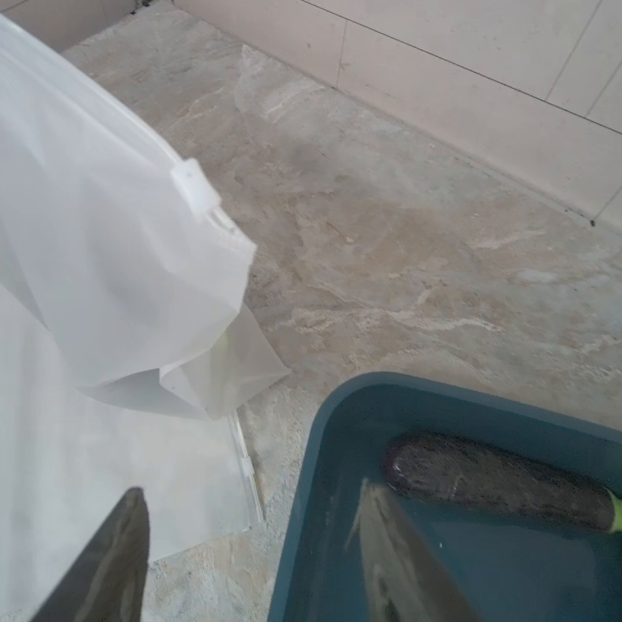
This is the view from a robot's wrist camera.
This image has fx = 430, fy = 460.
The TCP must translate sideways to align with the blue tray at (516, 577), by 16.8 centimetres to the right.
For the fingertips to be even with the blue tray at (516, 577), the arm must advance 10.2 centimetres.
The vertical component of the blue tray at (516, 577)'s offset from the gripper axis, in the wrist image, is 20.7 centimetres down.
